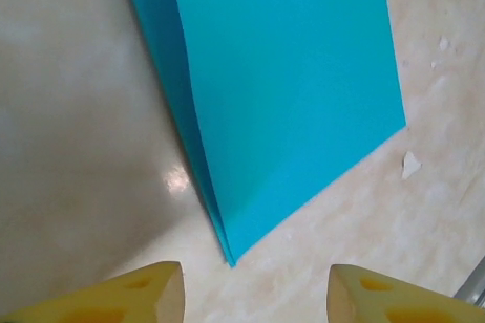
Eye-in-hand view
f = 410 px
alignment offset from the gripper axis to the paper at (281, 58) (inches; positive means right and down):
[+0.3, -1.5]
forward gap from the fingertips along the tool axis to the paper (inches):
2.1
